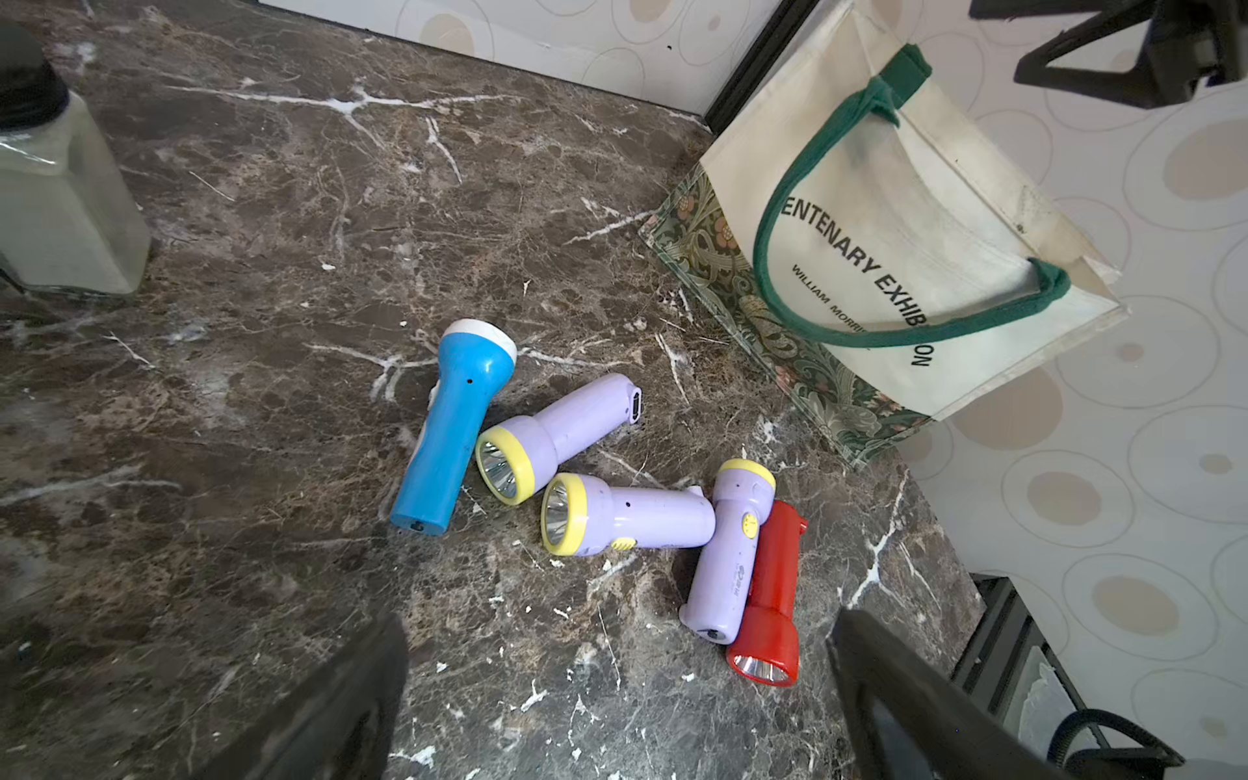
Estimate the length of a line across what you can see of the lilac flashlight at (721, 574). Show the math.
Actual size ≈ 12.2 cm
Edge pixels: (704, 637), (753, 461)
Apparent size = √((753 − 704)² + (637 − 461)²) = 183 px
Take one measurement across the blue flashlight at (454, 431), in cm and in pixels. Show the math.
Actual size ≈ 11.7 cm
Edge pixels: (425, 533), (486, 322)
Apparent size = √((486 − 425)² + (533 − 322)²) = 220 px
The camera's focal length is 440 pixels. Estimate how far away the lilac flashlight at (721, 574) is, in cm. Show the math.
Depth = focal length × actual size ÷ apparent size = 440 × 12.2 ÷ 183 = 29.3 cm
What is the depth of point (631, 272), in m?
0.434
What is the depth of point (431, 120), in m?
0.386
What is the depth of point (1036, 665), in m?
0.477
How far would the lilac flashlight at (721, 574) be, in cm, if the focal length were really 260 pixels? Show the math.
Depth = focal length × actual size ÷ apparent size = 260 × 12.2 ÷ 183 = 17.3 cm
